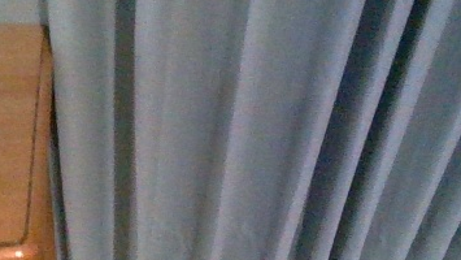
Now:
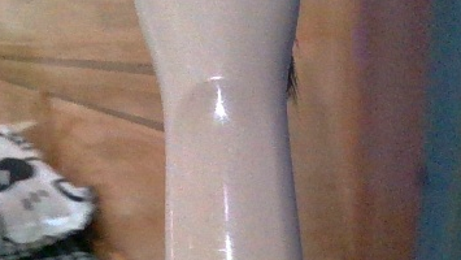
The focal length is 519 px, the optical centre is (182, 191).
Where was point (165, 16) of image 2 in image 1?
moved
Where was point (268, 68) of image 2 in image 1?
moved
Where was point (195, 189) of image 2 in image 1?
moved
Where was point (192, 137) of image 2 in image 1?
moved
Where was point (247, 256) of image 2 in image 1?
moved
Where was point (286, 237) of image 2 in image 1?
moved
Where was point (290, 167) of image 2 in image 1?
moved
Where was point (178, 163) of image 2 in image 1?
moved
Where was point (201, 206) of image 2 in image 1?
moved
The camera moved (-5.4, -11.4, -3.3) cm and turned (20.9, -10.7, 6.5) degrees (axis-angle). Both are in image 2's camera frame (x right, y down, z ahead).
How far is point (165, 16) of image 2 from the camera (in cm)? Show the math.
In image 1: it moved, so can't triangulate
Estimated depth ≈ 10.6 cm
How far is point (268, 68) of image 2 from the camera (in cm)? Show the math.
In image 1: it moved, so can't triangulate
Estimated depth ≈ 9.9 cm
